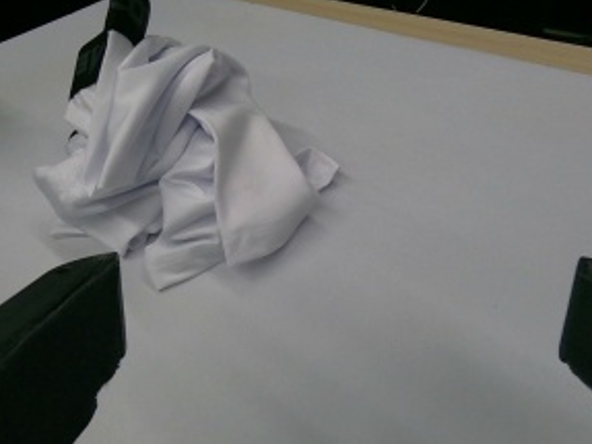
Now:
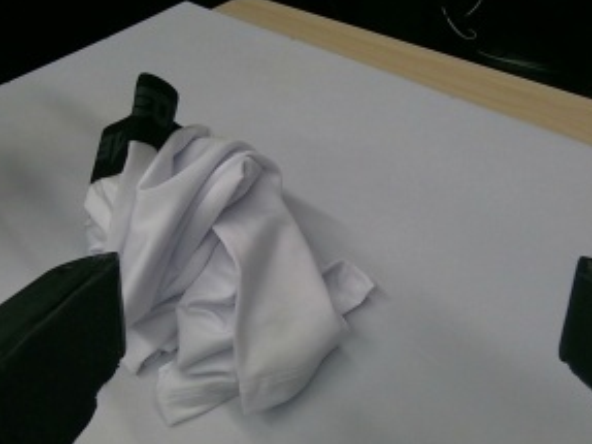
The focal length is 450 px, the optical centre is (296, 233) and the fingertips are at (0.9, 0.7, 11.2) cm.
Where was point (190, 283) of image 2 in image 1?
[171, 166]
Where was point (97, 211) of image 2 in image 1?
[79, 119]
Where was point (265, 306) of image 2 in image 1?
[241, 175]
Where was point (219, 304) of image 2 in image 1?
[199, 177]
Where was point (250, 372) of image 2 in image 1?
[232, 227]
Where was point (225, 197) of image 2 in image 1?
[199, 81]
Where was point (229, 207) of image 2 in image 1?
[203, 97]
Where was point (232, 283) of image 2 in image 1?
[210, 156]
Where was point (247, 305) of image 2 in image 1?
[225, 172]
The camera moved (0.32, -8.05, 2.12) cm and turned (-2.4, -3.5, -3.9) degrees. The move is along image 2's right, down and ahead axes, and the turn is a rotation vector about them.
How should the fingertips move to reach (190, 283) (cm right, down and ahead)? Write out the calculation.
Match in image 1: (171, 166)
Lens distortion: small
With the camera's turn undone = (171, 166) rotated by (2.4, 3.5, 3.9) degrees = (205, 140)
Disparity in y = 140 - 283 = -143 px
Pixels from centre = 140 - 233 = -93 px
Depth = (focal length * move down - pixels from centre * move ahead) / disparity = (450 * (-8.05) - (-93) * 2.12) / (-143) = (-3622.5 - (-197.16)) / (-143) = -3425.34 / (-143) = 24.0 cm
Right of the camera = (x - centre x) * depth / focal length = (190 - 296) * 24.0 / 450 = -5.7 cm
Down from the camera = (y - centre y) * depth / focal length = (283 - 233) * 24.0 / 450 = 2.7 cm
From the fingertips = (right, down, depth) - fingertips = (-5.7, 2.7, 24.0) - (0.9, 0.7, 11.2) = (-6.6, 2.0, 12.8) cm
Is that point where the fingertips would close? no
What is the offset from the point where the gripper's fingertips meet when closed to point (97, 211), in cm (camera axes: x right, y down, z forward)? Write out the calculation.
Match in image 1: (79, 119)
Lens distortion: small
With the camera's turn undone = (79, 119) rotated by (2.4, 3.5, 3.9) degrees = (118, 89)
Disparity in y = 89 - 211 = -122 px
Pixels from centre = 89 - 233 = -144 px
Depth = (focal length * move down - pixels from centre * move ahead) / disparity = (450 * (-8.05) - (-144) * 2.12) / (-122) = (-3622.5 - (-305.28)) / (-122) = -3317.22 / (-122) = 27.2 cm
Right of the camera = (x - centre x) * depth / focal length = (97 - 296) * 27.2 / 450 = -12.0 cm
Down from the camera = (y - centre y) * depth / focal length = (211 - 233) * 27.2 / 450 = -1.3 cm
From the fingertips = (right, down, depth) - fingertips = (-12.0, -1.3, 27.2) - (0.9, 0.7, 11.2) = (-12.9, -2.0, 16.0) cm
Is that point where the fingertips would close? no
